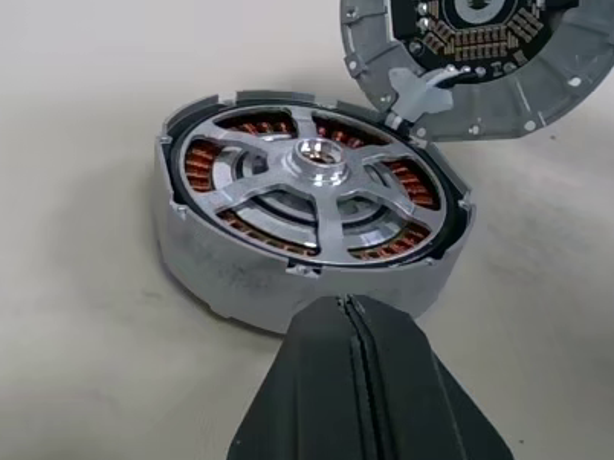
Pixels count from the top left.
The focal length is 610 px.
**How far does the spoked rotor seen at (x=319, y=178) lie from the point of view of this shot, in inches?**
6.7

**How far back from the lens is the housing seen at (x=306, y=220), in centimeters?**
16.0

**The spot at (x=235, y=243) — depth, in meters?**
0.142

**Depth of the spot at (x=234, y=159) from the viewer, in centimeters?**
17.2

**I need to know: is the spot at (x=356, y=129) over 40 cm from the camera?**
Nope.

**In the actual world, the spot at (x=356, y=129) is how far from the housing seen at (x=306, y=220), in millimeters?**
49

